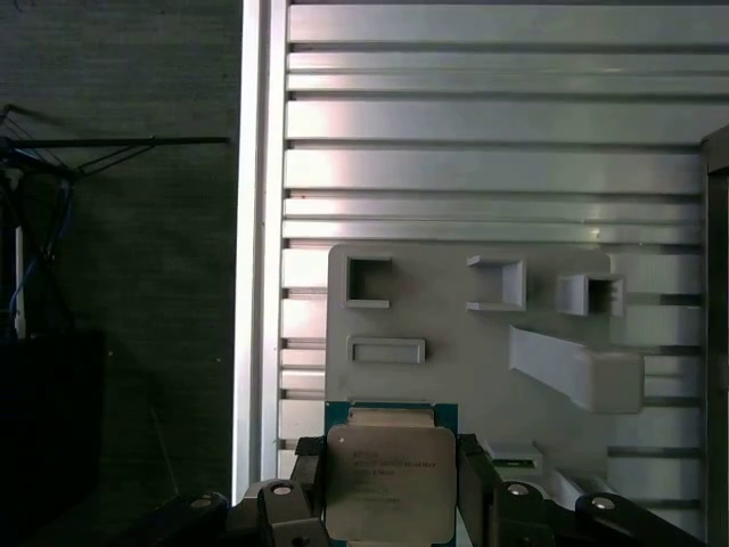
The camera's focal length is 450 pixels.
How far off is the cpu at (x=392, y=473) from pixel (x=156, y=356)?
About 121.7 centimeters.

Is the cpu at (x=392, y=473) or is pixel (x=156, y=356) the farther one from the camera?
Pixel (x=156, y=356).

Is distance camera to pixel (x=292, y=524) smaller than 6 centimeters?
No.

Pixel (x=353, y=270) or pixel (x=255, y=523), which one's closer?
Pixel (x=255, y=523).

